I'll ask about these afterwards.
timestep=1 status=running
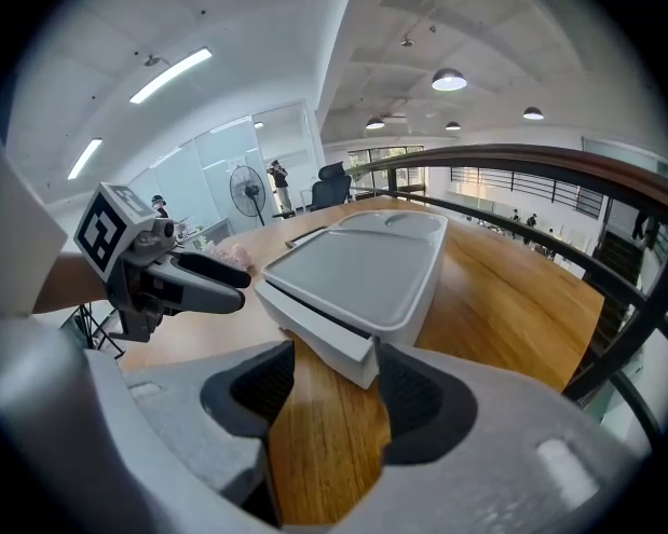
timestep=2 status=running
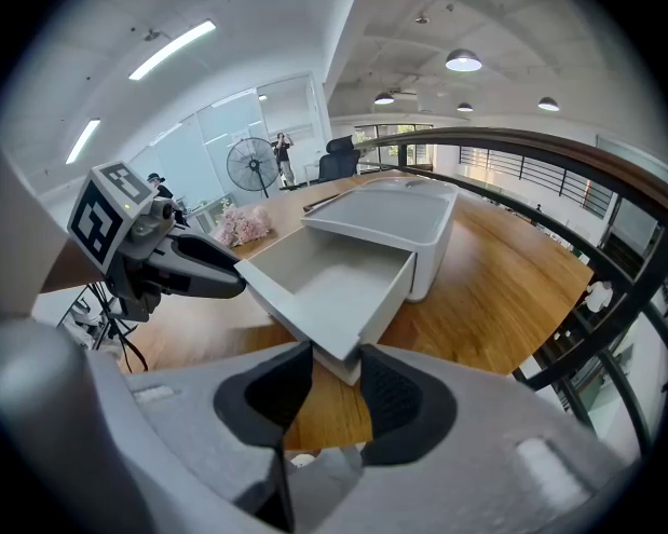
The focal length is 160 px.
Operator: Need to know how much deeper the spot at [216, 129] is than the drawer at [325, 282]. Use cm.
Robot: 182.5
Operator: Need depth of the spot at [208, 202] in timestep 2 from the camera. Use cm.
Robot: 215.2
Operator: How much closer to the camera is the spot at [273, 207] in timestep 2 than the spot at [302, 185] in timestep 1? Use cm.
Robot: 344.2
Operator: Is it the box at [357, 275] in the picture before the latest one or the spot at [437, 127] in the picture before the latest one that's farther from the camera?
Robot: spot at [437, 127] in the picture before the latest one
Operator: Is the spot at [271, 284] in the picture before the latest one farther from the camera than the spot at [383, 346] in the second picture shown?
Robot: Yes
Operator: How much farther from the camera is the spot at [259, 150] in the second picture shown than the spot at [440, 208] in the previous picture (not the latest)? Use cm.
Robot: 149.2
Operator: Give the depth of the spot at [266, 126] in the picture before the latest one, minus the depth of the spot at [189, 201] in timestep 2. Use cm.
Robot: 48.5
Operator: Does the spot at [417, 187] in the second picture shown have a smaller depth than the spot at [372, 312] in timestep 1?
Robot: No
